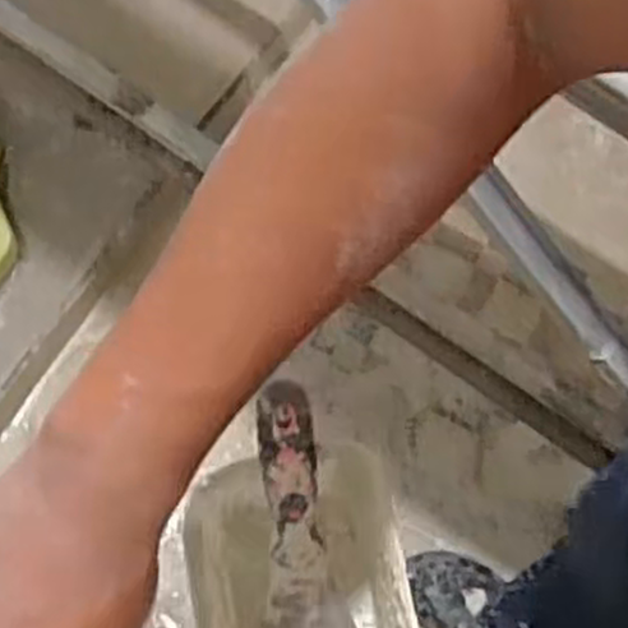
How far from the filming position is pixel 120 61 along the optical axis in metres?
1.657

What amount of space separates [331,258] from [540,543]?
3.753ft

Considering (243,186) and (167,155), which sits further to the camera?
(167,155)

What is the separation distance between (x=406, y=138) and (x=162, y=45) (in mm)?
1393

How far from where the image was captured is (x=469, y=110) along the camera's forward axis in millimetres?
364

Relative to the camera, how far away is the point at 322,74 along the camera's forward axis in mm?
361

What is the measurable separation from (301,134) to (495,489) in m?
1.178

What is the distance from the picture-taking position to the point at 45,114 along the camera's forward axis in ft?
4.909

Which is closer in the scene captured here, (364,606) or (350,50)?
(350,50)

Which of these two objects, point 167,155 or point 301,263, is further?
point 167,155

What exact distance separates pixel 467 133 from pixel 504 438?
1175 mm

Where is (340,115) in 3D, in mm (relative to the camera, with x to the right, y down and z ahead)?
(9, -71, 359)

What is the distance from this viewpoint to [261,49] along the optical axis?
1.706m

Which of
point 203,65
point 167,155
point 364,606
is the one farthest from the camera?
point 203,65

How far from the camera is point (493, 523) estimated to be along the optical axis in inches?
56.12

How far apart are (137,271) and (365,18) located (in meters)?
1.109

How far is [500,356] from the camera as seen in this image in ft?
3.430

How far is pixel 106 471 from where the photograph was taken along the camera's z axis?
0.364 metres

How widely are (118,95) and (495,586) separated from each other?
2.623ft

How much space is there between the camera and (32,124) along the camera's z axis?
1516 mm

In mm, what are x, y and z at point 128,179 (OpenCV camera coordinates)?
(-276, -200, 1512)

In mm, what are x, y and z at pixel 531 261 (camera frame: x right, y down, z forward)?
(195, -48, 898)

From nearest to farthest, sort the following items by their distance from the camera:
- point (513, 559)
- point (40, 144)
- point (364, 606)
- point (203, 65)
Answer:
point (364, 606) < point (513, 559) < point (40, 144) < point (203, 65)
